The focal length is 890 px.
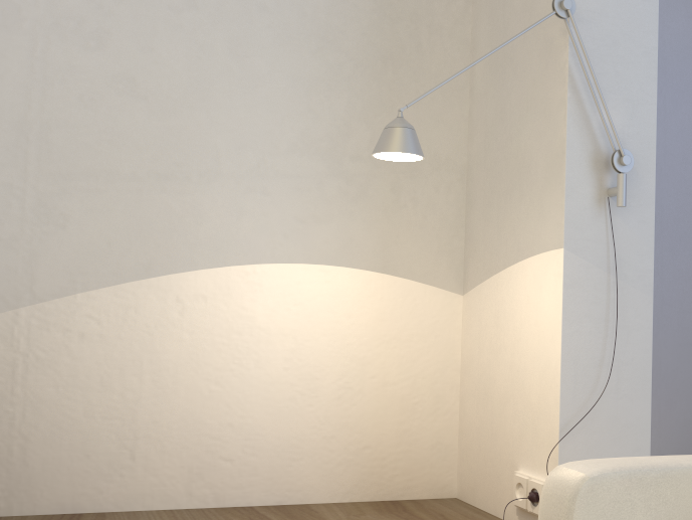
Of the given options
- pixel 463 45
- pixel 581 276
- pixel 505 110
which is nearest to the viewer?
pixel 581 276

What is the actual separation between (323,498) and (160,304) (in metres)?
0.92

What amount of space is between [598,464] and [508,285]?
4.54 ft

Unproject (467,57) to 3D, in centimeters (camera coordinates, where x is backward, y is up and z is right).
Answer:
(-352, 80, 48)

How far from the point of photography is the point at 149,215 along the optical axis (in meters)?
3.10

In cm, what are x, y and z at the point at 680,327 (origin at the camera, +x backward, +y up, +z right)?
(-523, -40, 199)

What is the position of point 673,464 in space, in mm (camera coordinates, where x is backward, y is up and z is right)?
(-1798, -418, 671)

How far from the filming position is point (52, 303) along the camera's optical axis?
299cm

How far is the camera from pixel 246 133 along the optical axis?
3.22 meters

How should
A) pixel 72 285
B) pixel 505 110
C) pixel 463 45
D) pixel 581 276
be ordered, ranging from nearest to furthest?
pixel 581 276 < pixel 72 285 < pixel 505 110 < pixel 463 45

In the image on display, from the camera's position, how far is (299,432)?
3235mm

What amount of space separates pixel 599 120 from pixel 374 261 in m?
0.98

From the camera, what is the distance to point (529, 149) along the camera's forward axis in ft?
9.99

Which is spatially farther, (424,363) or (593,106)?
(424,363)

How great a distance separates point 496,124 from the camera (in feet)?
10.8

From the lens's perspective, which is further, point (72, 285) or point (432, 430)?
point (432, 430)

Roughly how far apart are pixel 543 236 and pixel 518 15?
84cm

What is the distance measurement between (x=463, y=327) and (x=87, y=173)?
149 centimetres

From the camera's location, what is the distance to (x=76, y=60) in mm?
3046

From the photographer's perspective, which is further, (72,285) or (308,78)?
(308,78)

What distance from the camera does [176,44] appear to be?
124 inches

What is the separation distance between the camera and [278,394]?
10.5 feet

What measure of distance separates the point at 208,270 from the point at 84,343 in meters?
0.48
